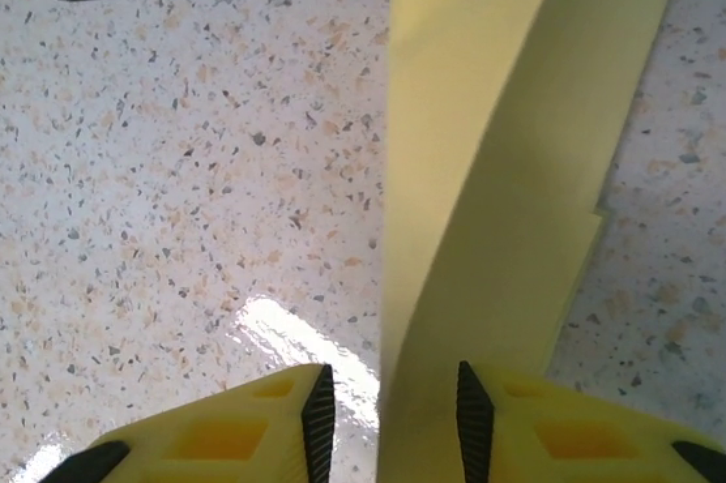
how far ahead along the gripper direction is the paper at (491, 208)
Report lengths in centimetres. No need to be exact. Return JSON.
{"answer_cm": 3}

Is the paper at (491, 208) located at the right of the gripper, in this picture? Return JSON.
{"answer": true}

